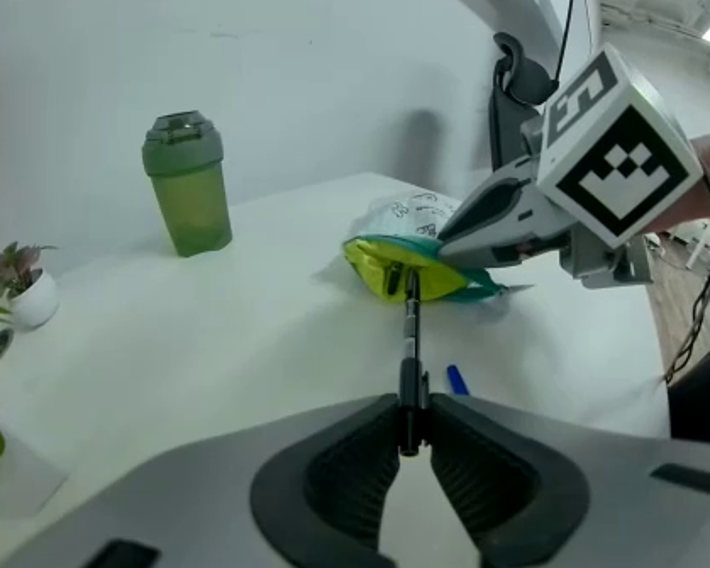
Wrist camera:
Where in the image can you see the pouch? 399,263
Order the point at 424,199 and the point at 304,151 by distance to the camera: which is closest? The point at 424,199
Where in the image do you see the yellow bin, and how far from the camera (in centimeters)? I can't see the yellow bin here.
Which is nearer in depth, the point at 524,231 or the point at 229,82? The point at 524,231
